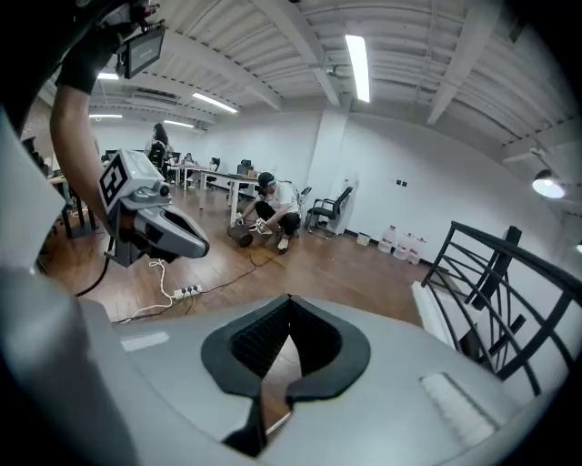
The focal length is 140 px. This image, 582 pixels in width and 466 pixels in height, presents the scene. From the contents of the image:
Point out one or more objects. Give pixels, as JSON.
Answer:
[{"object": "crouching person", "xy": [270, 208]}]

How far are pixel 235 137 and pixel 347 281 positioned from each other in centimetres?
510.1

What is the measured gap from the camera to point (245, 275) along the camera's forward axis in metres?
1.12

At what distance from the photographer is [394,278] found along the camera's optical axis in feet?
5.14

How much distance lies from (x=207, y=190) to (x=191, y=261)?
3.86m

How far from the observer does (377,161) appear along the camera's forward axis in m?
2.33

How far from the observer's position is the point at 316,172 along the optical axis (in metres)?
2.83

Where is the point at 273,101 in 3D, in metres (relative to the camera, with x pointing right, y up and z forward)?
(-0.468, 3.193, 2.684)

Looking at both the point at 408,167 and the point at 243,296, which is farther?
the point at 408,167

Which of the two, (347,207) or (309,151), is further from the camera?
(309,151)

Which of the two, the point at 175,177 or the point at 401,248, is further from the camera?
the point at 175,177

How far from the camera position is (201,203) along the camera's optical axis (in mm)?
2422

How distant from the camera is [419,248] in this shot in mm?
2074

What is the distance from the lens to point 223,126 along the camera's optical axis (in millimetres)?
4045

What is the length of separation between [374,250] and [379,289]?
1.24 m

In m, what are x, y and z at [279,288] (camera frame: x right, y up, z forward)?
(-0.102, -0.486, 1.082)

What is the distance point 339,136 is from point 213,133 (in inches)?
194.65

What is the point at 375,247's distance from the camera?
100.17 inches
